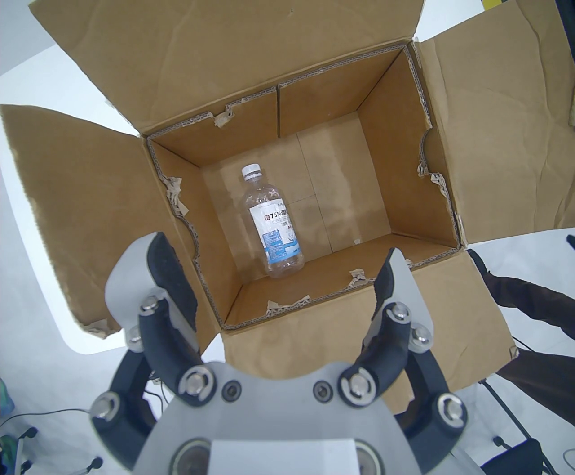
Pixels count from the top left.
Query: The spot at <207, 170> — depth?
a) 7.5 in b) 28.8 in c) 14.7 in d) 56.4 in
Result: c
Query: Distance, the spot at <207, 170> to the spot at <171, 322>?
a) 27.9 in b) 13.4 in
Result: b
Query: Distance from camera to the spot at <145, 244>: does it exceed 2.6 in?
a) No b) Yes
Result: b
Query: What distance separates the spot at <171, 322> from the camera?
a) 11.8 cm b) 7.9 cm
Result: b
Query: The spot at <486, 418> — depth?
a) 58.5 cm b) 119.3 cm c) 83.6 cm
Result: b
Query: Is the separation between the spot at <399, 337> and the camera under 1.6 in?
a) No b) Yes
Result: a
